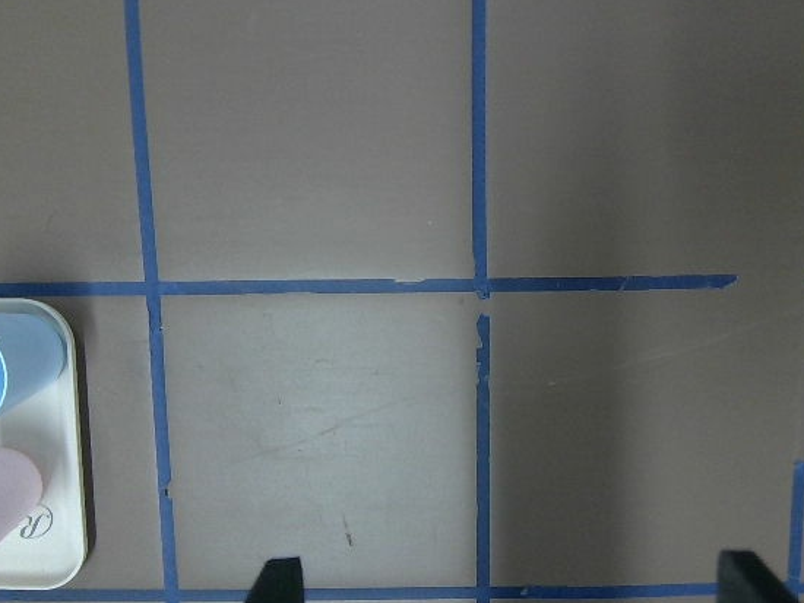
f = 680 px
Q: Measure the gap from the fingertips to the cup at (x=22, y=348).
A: Roughly 41.5 cm
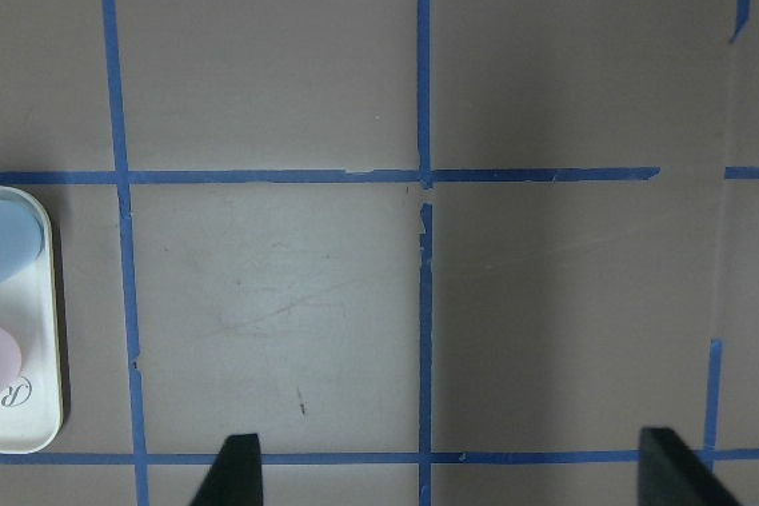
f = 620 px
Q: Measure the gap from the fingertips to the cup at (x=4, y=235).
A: Roughly 41.2 cm
